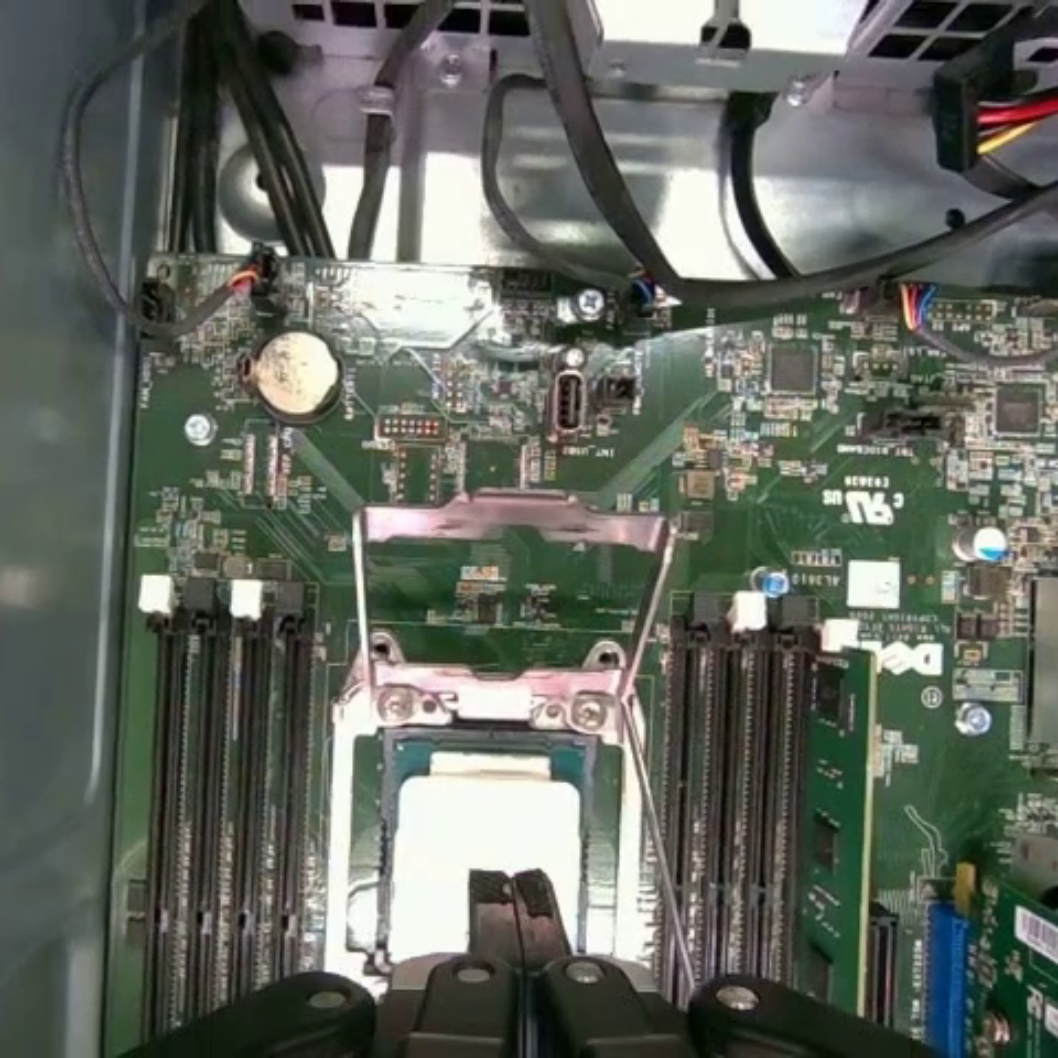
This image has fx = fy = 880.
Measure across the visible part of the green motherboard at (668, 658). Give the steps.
Physical size ~ 22.5 cm
Opposite edges: (125, 657), (1033, 659)
Size in pixels = sqrt((1033 - 125)**2 + (659 - 657)**2) = 908 px
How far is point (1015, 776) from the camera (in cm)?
21.6
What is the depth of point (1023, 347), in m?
0.220
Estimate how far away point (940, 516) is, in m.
0.217
